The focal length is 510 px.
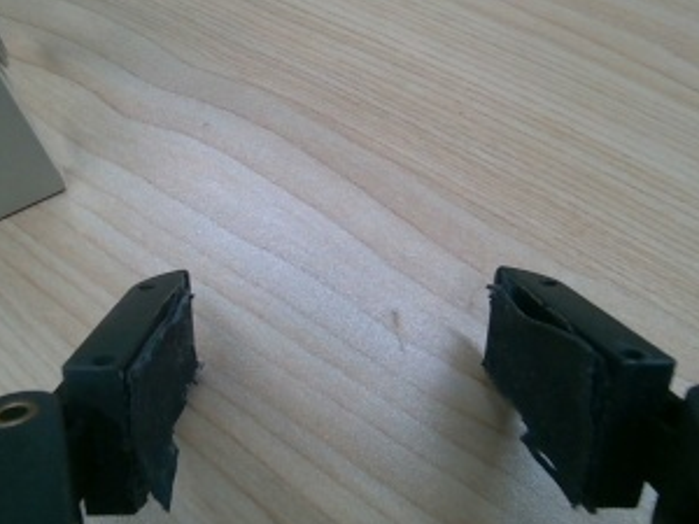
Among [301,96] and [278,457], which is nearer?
[278,457]

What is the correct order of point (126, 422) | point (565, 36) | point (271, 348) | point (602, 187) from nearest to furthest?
point (126, 422) < point (271, 348) < point (602, 187) < point (565, 36)

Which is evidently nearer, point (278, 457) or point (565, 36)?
point (278, 457)

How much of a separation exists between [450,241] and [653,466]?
0.225 ft

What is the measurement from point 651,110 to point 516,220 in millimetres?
63

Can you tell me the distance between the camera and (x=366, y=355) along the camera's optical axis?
4.31 inches

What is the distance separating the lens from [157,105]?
14.3cm

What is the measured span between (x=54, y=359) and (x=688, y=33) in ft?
0.695

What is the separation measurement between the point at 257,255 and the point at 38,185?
58mm

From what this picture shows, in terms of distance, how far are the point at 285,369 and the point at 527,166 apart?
3.38 inches

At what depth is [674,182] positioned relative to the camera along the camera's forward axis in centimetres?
14.3

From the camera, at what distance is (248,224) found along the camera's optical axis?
12.4 cm

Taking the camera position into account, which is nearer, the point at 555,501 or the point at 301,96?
the point at 555,501

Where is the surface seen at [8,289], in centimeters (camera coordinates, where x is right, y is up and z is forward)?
(-7.9, -0.6, 10.9)

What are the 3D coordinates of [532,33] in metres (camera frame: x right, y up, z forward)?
(0.059, 0.075, 0.172)

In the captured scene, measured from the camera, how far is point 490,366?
4.24 inches

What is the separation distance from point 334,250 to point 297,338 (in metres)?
0.025

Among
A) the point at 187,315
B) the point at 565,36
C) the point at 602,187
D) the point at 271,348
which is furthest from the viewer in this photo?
the point at 565,36

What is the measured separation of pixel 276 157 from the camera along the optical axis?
136 millimetres

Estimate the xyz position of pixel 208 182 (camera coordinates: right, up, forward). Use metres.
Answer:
(-0.037, 0.021, 0.130)

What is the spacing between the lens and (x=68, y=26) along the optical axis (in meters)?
0.158

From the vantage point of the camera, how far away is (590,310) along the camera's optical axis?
77mm

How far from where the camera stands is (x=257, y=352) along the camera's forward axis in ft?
0.351
